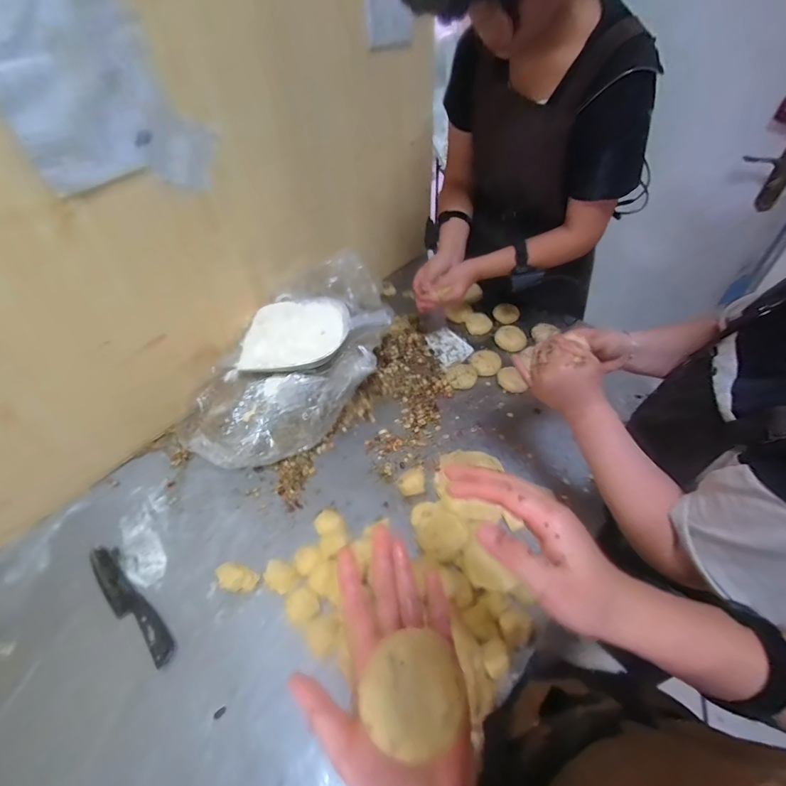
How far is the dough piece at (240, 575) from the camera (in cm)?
64.7
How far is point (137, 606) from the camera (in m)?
0.646
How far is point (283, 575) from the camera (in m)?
0.640
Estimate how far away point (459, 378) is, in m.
0.895
